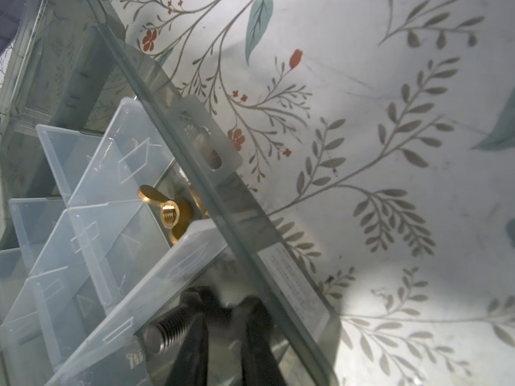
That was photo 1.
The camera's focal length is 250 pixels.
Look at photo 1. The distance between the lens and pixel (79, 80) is 15cm.
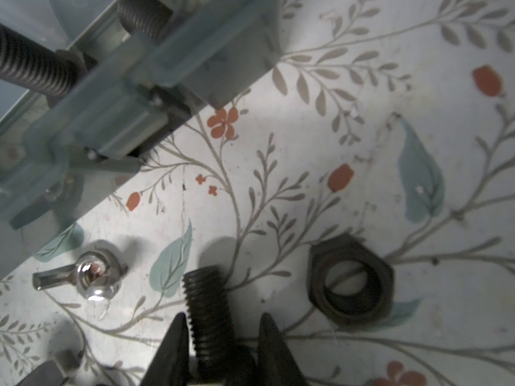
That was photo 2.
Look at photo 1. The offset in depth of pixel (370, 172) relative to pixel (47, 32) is -13cm.
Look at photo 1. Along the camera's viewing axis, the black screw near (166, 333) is 13cm out.
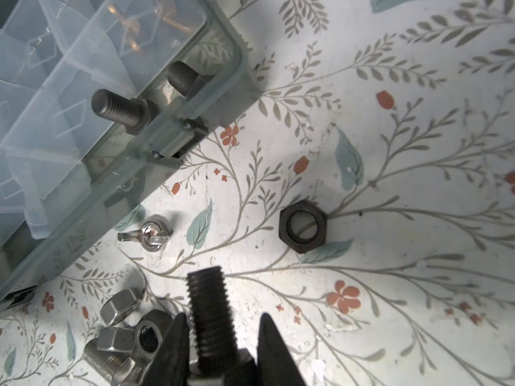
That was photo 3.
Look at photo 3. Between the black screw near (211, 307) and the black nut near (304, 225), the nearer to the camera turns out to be the black screw.
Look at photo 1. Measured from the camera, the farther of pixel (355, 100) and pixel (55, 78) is pixel (55, 78).
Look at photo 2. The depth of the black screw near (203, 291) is 9cm.
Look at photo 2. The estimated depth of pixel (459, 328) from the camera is 9cm.
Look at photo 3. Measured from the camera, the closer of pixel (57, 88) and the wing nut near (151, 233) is pixel (57, 88).
